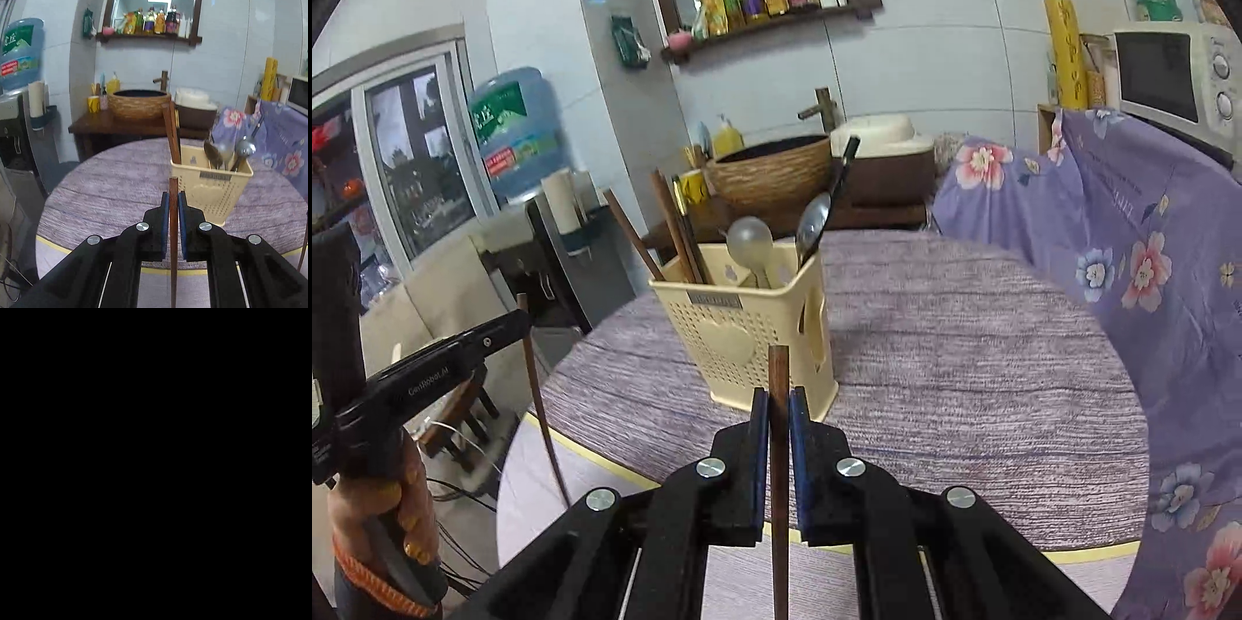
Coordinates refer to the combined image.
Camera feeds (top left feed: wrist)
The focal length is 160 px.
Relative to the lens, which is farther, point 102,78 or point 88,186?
point 102,78

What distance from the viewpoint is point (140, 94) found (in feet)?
3.549

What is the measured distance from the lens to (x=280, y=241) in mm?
238

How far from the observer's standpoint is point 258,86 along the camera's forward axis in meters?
1.037

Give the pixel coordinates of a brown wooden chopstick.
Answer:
(173, 253)

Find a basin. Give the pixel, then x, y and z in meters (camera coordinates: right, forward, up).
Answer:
(139, 104), at (-0.077, 0.784, 0.254)

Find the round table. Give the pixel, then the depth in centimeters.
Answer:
(111, 189), 40.9 centimeters

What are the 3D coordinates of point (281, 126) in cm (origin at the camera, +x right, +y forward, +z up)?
(80.2, 76.2, 18.1)

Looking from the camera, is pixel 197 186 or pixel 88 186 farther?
pixel 88 186

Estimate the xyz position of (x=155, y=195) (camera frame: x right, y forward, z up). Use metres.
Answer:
(0.001, 0.398, -0.106)

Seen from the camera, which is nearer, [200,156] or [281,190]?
[200,156]

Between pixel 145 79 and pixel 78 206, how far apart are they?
3.418ft

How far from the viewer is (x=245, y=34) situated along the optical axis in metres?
0.866

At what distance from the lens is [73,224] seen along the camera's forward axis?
0.983 ft

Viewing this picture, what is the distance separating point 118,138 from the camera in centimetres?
120.4

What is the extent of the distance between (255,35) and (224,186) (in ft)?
4.682

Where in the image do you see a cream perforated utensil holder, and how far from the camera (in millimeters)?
[215, 189], 254 millimeters

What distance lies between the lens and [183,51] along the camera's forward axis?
996 mm

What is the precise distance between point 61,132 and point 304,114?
1540 millimetres

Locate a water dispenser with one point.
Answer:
(18, 59)

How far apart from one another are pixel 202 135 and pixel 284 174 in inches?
21.17

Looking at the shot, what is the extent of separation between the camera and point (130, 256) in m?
0.054
